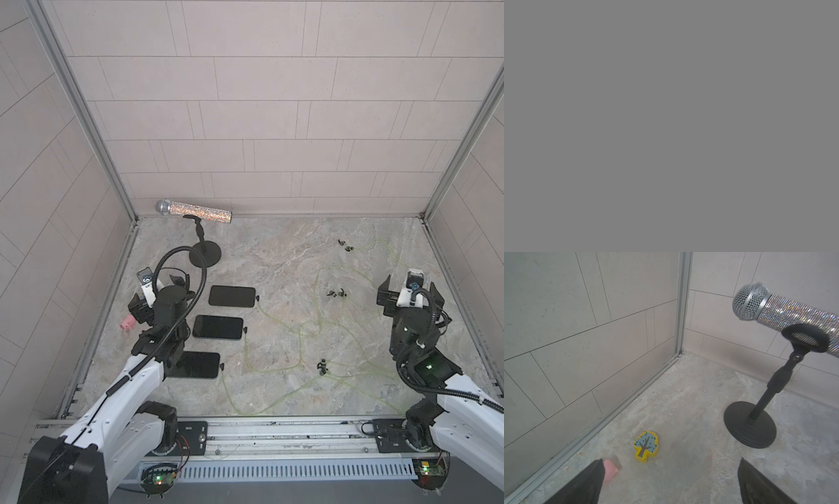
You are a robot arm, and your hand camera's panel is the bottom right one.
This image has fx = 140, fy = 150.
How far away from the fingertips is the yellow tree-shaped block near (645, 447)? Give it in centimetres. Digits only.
19.3
